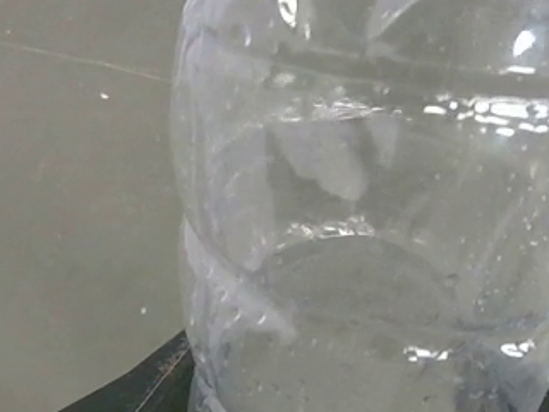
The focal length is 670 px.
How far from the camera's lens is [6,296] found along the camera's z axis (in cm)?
45.7

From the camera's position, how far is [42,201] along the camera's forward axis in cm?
47.7

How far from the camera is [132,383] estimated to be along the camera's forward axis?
0.107 meters

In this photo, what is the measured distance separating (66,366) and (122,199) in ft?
0.386

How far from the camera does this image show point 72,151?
1.603 ft

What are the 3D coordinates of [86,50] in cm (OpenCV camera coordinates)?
(-13.7, -11.3, 51.4)

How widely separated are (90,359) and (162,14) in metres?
0.258

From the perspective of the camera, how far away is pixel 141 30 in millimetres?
518

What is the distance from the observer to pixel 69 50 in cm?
51.4

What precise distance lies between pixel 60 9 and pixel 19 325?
0.777 feet

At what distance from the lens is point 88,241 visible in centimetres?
46.8

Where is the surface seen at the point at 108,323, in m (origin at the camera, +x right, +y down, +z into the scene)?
(-0.109, 0.078, 0.450)

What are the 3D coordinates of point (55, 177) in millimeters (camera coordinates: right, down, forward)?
(-151, -19, 483)

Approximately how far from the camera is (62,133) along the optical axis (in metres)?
0.494

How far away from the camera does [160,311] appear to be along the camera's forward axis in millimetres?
452
